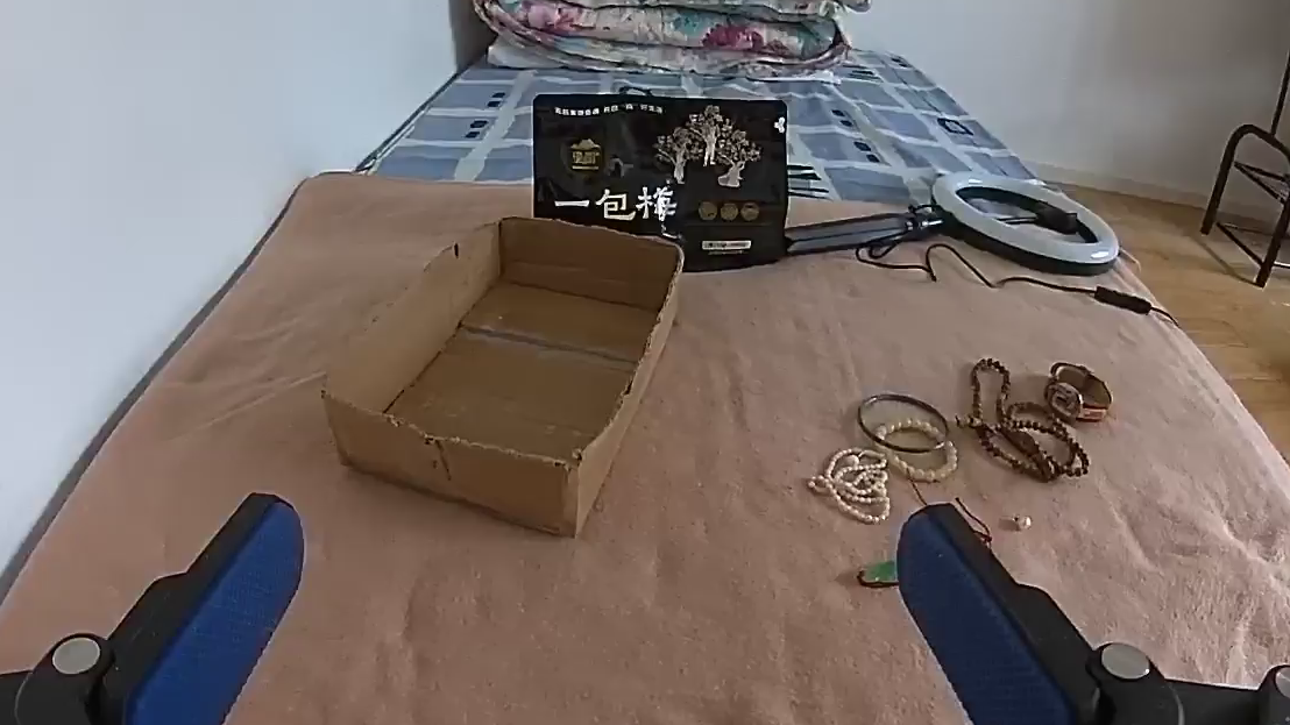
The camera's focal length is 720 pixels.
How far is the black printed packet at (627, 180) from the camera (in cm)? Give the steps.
True size ≈ 23.2 cm
Opposite edges: (532, 178), (789, 184)
Size in the image = √((789 - 532)² + (184 - 178)²) = 257 px
Distance from the camera = focal length · true size / size in the image = 720 · 23.2 / 257 = 65.0 cm
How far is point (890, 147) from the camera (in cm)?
100.5
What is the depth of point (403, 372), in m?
0.482
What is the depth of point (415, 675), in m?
0.308
